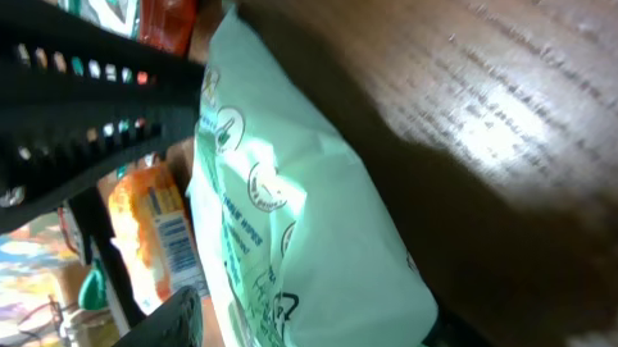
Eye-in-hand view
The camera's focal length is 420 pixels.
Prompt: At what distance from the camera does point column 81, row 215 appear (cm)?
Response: That's 41.7cm.

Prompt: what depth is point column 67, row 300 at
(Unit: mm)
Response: About 1470mm.

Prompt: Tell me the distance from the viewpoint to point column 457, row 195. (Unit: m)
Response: It's 0.087m away.

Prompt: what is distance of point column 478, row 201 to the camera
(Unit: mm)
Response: Its depth is about 83mm.

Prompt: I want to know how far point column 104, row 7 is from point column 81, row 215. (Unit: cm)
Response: About 28.9cm.

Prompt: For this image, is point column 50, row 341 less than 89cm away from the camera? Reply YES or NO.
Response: NO

